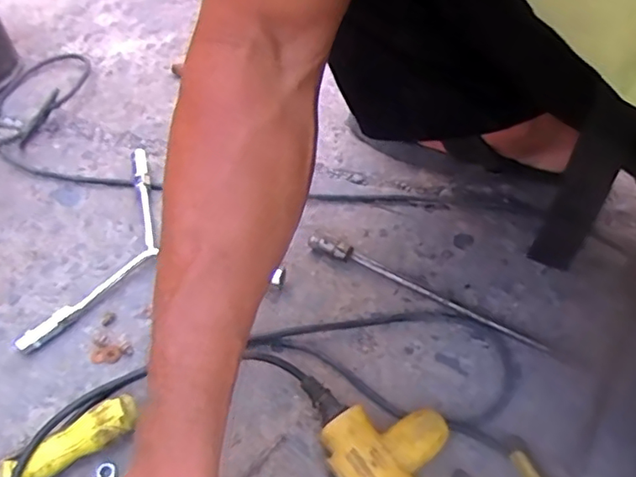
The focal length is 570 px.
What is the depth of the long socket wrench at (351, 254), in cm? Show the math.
Edge pixels: (308, 241), (547, 347)
True size parallel to the image plane ~ 23.6 cm
Size in the image = sqrt((547 - 308)**2 + (347 - 241)**2) = 261 px
Depth = focal length * true size / size in the image = 570 * 23.6 / 261 = 51.5 cm
